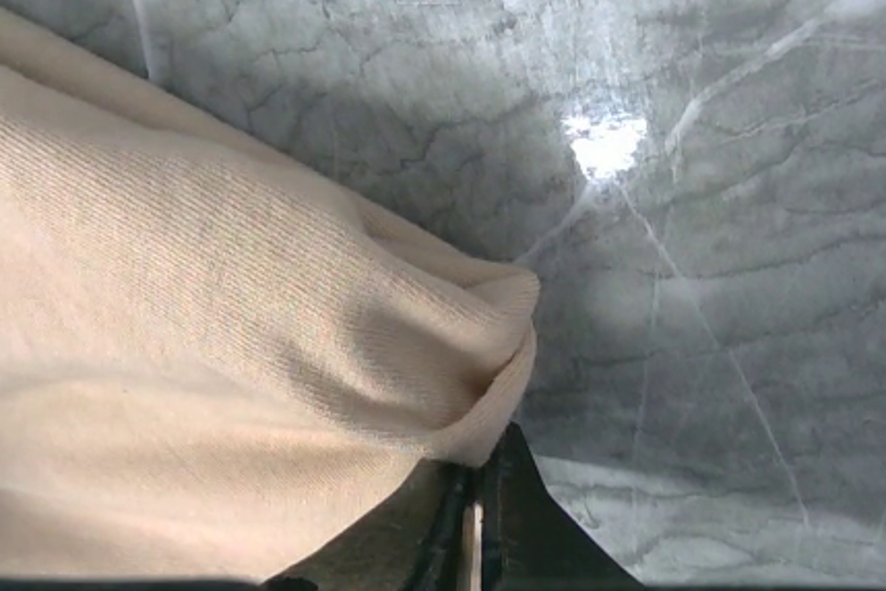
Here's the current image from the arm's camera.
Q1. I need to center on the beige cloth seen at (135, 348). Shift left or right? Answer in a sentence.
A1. I'd say left.

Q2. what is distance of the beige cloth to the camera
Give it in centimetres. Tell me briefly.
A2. Depth: 15.1 cm.

